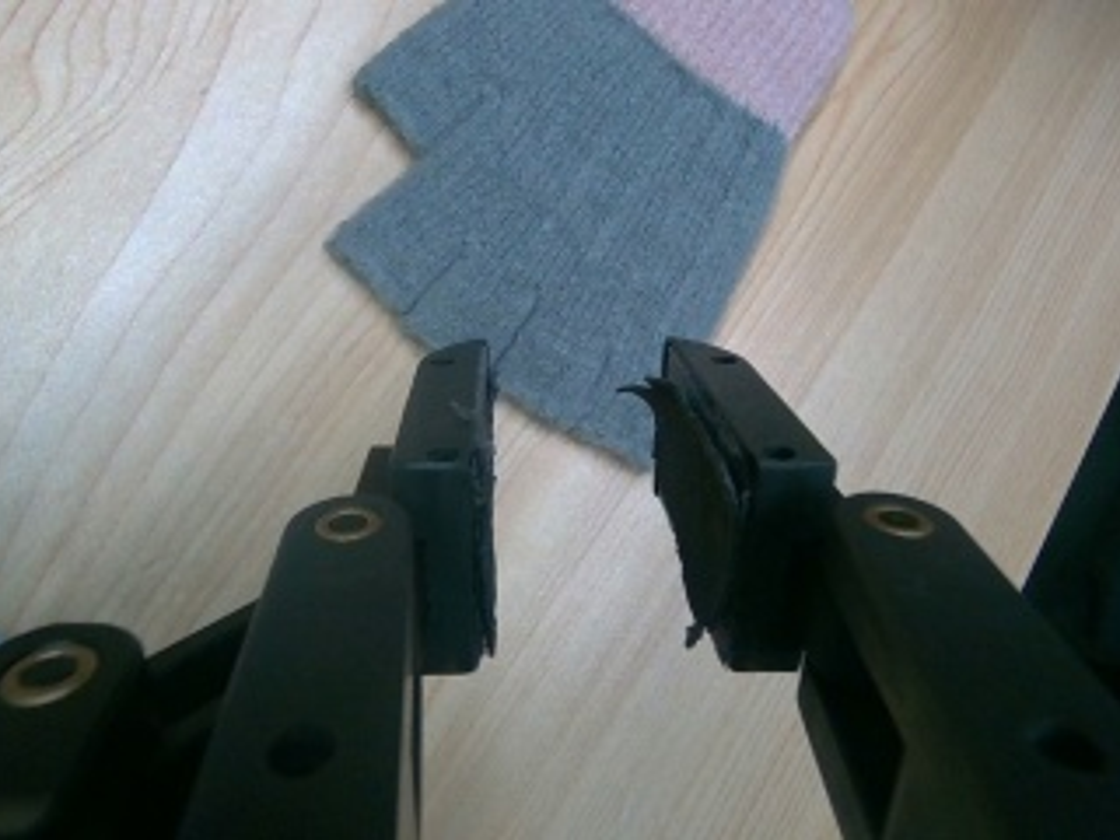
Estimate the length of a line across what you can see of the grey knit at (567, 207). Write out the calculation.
True size ≈ 9.7 cm
Edge pixels: (389, 118), (730, 289)
Apparent size = √((730 − 389)² + (289 − 118)²) = 381 px
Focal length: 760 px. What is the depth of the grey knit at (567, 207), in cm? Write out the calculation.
Depth = focal length × true size / apparent size = 760 × 9.7 / 381 = 19.3 cm
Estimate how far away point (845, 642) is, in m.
0.07
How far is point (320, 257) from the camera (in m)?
0.18
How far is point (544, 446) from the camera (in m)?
0.19
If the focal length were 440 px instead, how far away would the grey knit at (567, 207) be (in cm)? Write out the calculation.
Depth = focal length × true size / apparent size = 440 × 9.7 / 381 = 11.2 cm
